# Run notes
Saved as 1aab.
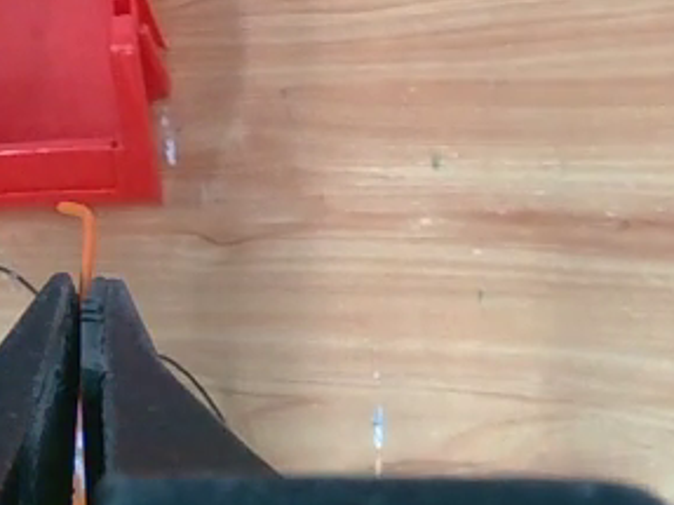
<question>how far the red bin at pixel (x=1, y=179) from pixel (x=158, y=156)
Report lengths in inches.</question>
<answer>2.7 in</answer>
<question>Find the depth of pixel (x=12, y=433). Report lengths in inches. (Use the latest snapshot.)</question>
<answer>3.4 in</answer>
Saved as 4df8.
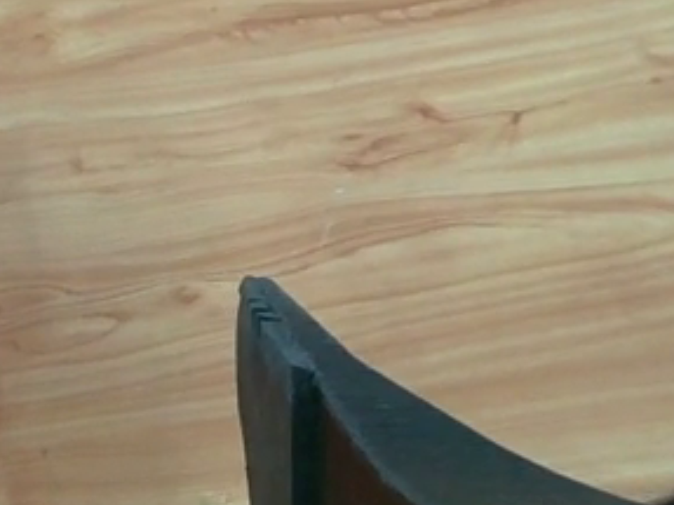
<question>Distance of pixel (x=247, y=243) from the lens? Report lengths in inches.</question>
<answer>17.3 in</answer>
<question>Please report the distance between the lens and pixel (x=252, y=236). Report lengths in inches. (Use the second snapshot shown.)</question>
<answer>17.3 in</answer>
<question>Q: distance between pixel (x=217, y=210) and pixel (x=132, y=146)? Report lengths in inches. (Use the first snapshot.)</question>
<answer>2.1 in</answer>
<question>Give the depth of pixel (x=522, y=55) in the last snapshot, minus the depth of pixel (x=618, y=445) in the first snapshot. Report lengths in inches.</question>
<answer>4.4 in</answer>
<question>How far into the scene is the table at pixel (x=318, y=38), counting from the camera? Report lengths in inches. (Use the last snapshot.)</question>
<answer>19.4 in</answer>
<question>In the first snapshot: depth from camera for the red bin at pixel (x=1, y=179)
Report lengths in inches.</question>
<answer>14.7 in</answer>
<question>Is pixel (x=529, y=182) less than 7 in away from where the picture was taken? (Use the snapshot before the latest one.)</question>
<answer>no</answer>
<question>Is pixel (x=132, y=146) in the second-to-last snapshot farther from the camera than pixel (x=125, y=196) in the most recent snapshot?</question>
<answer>no</answer>
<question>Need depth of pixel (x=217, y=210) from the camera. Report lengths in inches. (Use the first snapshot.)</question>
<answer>16.0 in</answer>
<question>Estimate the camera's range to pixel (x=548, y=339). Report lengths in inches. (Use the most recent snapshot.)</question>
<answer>16.9 in</answer>
